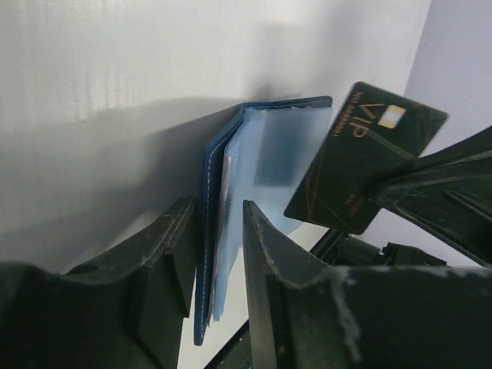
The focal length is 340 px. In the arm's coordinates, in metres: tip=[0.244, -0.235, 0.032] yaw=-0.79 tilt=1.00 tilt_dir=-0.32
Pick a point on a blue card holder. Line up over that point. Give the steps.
Blue card holder: pixel (214, 151)
Spot straight below the gripper: (217, 201)
Error right in the image ~ -0.001 m
Error up in the image ~ 0.025 m
Image right, in the arm's axes = (cos(yaw), sin(yaw)) = (cos(-0.79), sin(-0.79)) = (0.704, -0.710)
Image up, in the arm's axes = (-sin(yaw), cos(yaw)) = (0.710, 0.704)
Move = error right * image right + error up * image up = -0.001 * (0.704, -0.710) + 0.025 * (0.710, 0.704) = (0.017, 0.018) m
New position = tip + move = (0.244, -0.235) + (0.017, 0.018) = (0.261, -0.217) m
Distance to move = sqrt(0.017**2 + 0.018**2) = 0.025 m
Lined up already (within 0.02 m)? 0.025 >= 0.02, so no
